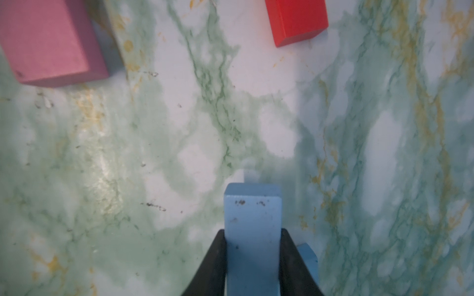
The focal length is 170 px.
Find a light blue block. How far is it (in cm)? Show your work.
Pixel: (252, 201)
Endpoints: (226, 239), (280, 239)
Size in the image = 280 − 226 = 54 px
Physical size ≈ 2.5 cm
Distance from the camera = focal length × physical size / size in the image = 170 × 2.5 / 54 = 7.9 cm
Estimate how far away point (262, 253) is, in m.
0.077
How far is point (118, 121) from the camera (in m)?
0.094
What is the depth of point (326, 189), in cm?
13.5
